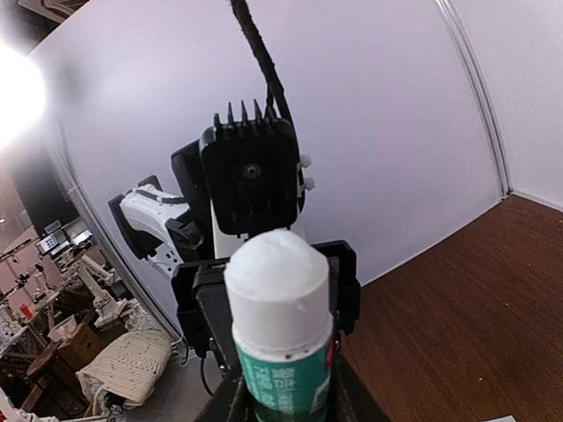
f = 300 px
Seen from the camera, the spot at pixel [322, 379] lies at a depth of 2.5 inches.
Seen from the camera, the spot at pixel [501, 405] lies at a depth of 10.3 inches.
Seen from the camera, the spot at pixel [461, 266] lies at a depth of 21.5 inches.
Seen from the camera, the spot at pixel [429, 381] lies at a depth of 14.4 inches.
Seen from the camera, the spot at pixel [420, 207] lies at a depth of 27.4 inches.
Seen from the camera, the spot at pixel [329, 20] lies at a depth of 22.0 inches.
